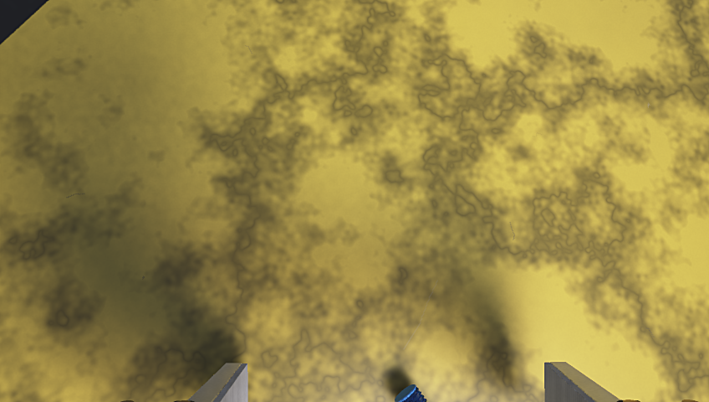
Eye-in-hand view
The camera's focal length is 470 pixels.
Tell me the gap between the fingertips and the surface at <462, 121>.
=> 12 cm
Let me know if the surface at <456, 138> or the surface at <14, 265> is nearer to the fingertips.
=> the surface at <456, 138>
